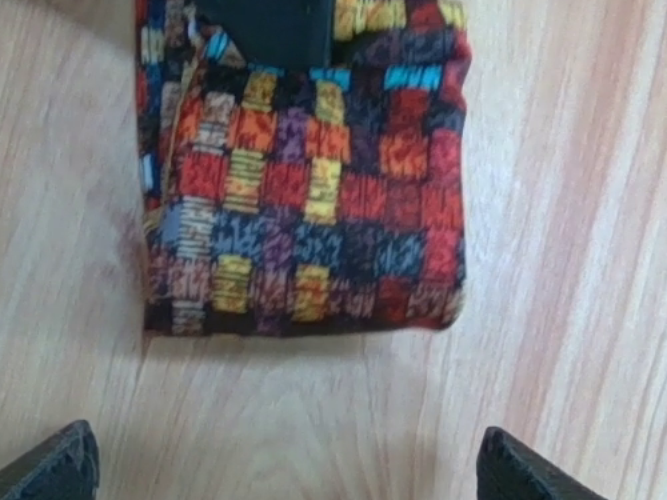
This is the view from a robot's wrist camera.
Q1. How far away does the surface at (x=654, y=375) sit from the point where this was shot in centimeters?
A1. 17 cm

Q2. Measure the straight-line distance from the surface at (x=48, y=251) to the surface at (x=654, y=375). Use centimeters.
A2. 12 cm

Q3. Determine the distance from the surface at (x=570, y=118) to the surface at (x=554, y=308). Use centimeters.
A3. 4 cm

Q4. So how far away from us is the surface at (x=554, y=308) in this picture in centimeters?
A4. 17 cm

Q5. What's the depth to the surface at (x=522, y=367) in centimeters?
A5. 17 cm

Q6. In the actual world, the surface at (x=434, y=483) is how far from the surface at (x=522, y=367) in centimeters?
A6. 3 cm

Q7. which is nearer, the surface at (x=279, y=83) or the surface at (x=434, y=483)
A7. the surface at (x=279, y=83)

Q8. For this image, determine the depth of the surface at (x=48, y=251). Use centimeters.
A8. 15 cm

